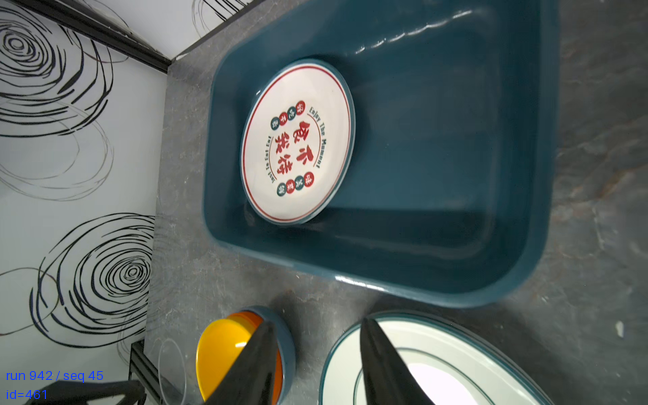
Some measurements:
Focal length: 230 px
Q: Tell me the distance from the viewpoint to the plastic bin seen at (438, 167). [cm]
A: 21.1 cm
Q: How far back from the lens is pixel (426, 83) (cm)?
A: 22.2 cm
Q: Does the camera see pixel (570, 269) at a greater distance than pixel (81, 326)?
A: No
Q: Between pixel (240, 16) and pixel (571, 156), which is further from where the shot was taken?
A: Pixel (240, 16)
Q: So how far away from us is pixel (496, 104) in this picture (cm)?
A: 18.7 cm
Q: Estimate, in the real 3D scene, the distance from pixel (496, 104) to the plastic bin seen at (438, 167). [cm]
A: 6.4 cm
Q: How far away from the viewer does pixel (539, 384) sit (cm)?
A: 16.7 cm
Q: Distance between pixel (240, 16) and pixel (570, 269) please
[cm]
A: 59.5 cm
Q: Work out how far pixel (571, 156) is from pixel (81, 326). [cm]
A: 90.2 cm
